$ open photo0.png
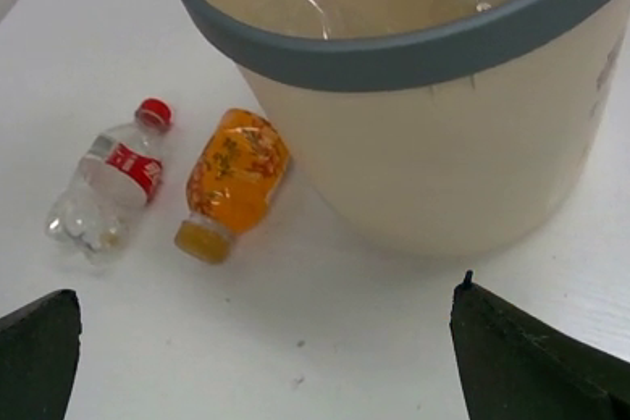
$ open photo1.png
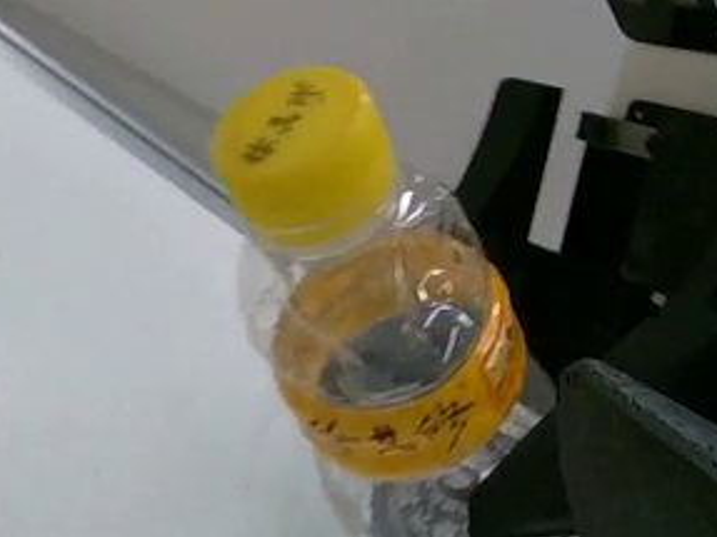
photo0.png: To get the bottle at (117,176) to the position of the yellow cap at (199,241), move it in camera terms 7.2 centimetres to the right, 5.1 centimetres down and 3.5 centimetres back.
